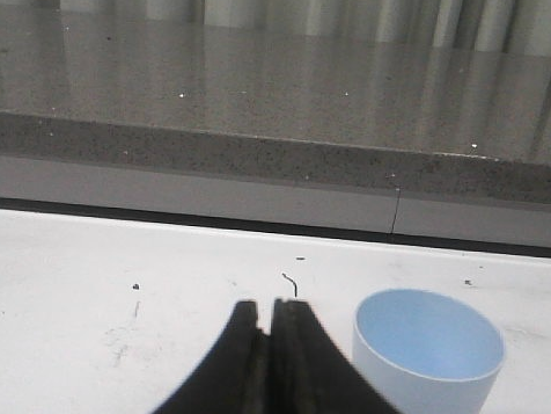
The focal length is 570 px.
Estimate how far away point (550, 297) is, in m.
0.483
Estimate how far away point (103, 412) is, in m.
0.331
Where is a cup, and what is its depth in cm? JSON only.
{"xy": [427, 350], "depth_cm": 32.5}
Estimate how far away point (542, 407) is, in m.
0.364
